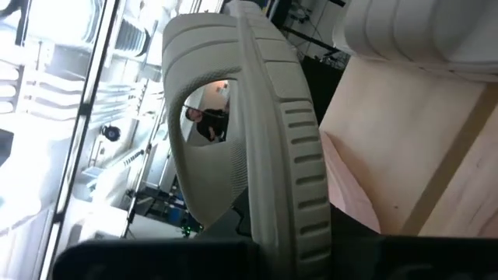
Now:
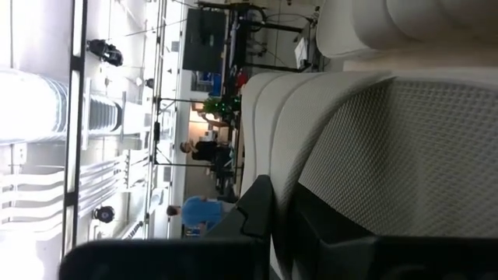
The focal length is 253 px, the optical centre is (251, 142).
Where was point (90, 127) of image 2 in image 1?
[116, 47]
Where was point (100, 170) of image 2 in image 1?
[116, 91]
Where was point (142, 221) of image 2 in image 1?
[144, 150]
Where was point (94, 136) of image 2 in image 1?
[118, 56]
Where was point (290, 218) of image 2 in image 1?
on the gripper
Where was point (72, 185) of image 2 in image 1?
[89, 97]
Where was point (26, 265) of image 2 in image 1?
[36, 156]
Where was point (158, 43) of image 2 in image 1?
out of view
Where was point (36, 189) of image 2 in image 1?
[56, 91]
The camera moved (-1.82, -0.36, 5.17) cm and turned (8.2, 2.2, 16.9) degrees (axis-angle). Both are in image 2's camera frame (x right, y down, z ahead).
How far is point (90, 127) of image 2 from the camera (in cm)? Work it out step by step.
Same point in image 1: (116, 47)
Lens distortion: small
Corrected for the turn = (116, 47) rotated by (-8.2, -2.2, -16.9) degrees = (91, 128)
Disparity in x = 91 - 90 = 1 px, too small to triangulate
Depth by eye ≈ 320.9 cm
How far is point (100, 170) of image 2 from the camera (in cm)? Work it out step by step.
Same point in image 1: (116, 91)
Lens distortion: small
Corrected for the turn = (116, 91) rotated by (-8.2, -2.2, -16.9) degrees = (101, 170)
Disparity in x = 101 - 100 = 1 px, too small to triangulate
Depth by eye ≈ 368.7 cm
